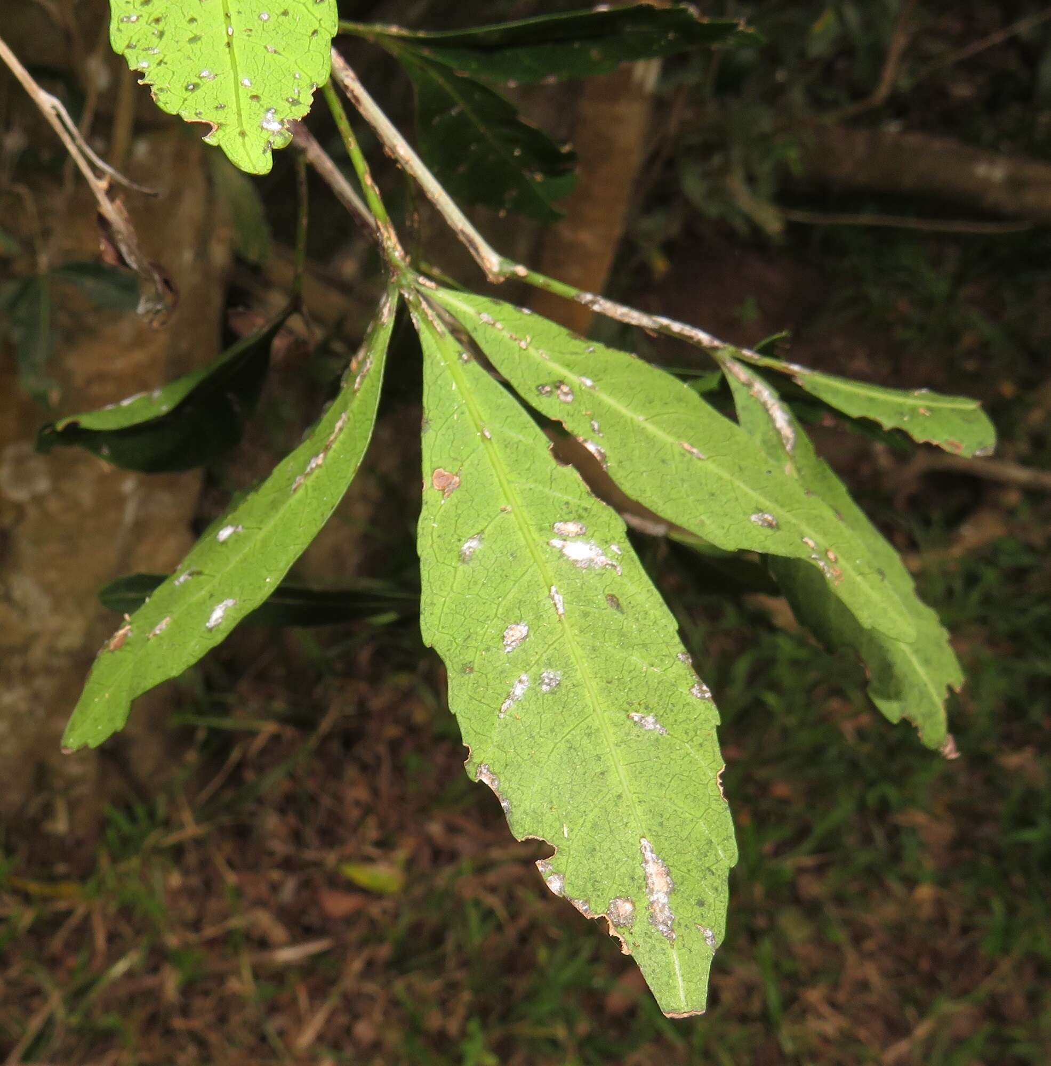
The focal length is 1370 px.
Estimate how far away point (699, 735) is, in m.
0.202
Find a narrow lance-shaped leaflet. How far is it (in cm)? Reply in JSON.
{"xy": [571, 678], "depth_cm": 20.0}
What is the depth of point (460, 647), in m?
0.202
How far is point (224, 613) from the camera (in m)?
0.214
